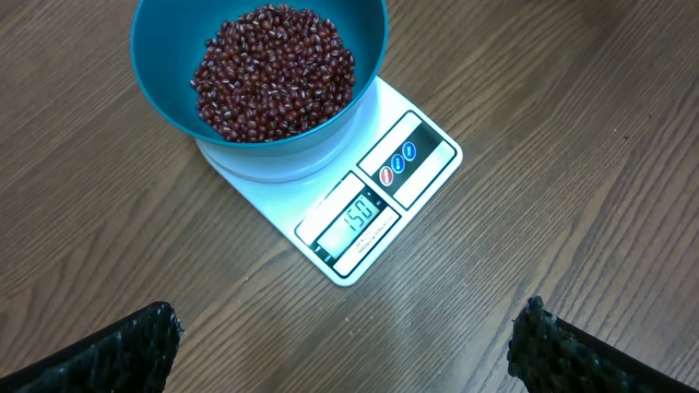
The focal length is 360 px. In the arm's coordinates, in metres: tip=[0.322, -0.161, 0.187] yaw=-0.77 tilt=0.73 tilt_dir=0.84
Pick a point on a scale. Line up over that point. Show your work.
Scale: at (341, 194)
Spot straight below the gripper: (357, 305)
Offset right in the image: about -0.013 m
Offset up in the image: about 0.085 m
Image right, in the arm's axes = (cos(yaw), sin(yaw)) = (cos(-0.77), sin(-0.77)) = (0.718, -0.696)
Image up, in the arm's axes = (-sin(yaw), cos(yaw)) = (0.696, 0.718)
Move = offset right * image right + offset up * image up = -0.013 * (0.718, -0.696) + 0.085 * (0.696, 0.718) = (0.050, 0.070) m
Goal = tip + move = (0.322, -0.161) + (0.050, 0.070) = (0.372, -0.091) m
Distance to move = sqrt(0.050^2 + 0.070^2) = 0.086 m
Lined up before the move (within 0.02 m)? 0.086 >= 0.02, so no
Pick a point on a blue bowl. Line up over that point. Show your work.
Blue bowl: at (176, 23)
Spot straight below the gripper: (357, 305)
Offset right in the image: about -0.138 m
Offset up in the image: about 0.205 m
Image right, in the arm's axes = (cos(yaw), sin(yaw)) = (cos(-0.77), sin(-0.77)) = (0.718, -0.696)
Image up, in the arm's axes = (-sin(yaw), cos(yaw)) = (0.696, 0.718)
Move = offset right * image right + offset up * image up = -0.138 * (0.718, -0.696) + 0.205 * (0.696, 0.718) = (0.044, 0.243) m
Goal = tip + move = (0.322, -0.161) + (0.044, 0.243) = (0.366, 0.082) m
Distance to move = sqrt(0.044^2 + 0.243^2) = 0.247 m
Lined up before the move (within 0.02 m)? 0.247 >= 0.02, so no
